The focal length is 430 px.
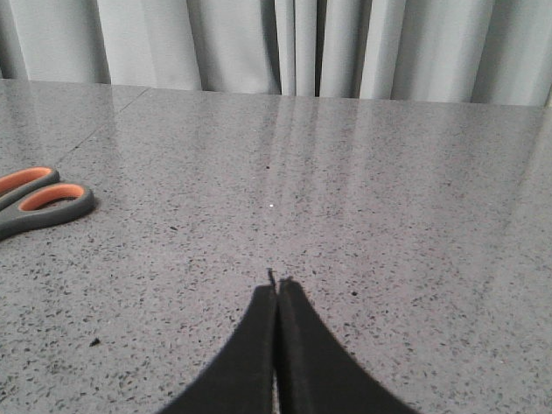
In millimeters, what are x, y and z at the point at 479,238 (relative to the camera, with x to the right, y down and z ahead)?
(136, 21, 287)

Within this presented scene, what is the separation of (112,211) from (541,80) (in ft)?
1.897

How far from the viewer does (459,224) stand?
0.303 metres

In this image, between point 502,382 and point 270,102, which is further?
point 270,102

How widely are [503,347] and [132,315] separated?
7.06 inches

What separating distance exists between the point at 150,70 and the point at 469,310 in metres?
0.531

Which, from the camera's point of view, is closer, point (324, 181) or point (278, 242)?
point (278, 242)

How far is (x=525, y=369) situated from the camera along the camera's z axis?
0.194 meters

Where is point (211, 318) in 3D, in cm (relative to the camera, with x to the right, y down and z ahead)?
(-3.2, 5.5, 21.6)

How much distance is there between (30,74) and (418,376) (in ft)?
2.138

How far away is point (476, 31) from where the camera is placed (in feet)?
1.848

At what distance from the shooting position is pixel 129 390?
0.587 feet

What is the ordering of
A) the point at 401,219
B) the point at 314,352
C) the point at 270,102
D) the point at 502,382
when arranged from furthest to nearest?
the point at 270,102 > the point at 401,219 > the point at 502,382 > the point at 314,352

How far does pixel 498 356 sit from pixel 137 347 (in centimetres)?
16.6

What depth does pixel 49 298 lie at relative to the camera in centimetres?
22.4

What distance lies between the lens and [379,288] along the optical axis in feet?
0.787

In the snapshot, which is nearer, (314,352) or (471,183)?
(314,352)

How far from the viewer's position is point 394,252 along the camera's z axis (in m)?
0.270

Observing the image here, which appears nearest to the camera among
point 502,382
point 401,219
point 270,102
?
point 502,382

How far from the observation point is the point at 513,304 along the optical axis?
9.13 inches

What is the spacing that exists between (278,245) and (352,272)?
5.0 centimetres

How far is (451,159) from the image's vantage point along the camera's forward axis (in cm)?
41.1

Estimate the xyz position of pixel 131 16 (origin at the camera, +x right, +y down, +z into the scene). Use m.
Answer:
(-0.192, -0.254, 0.573)
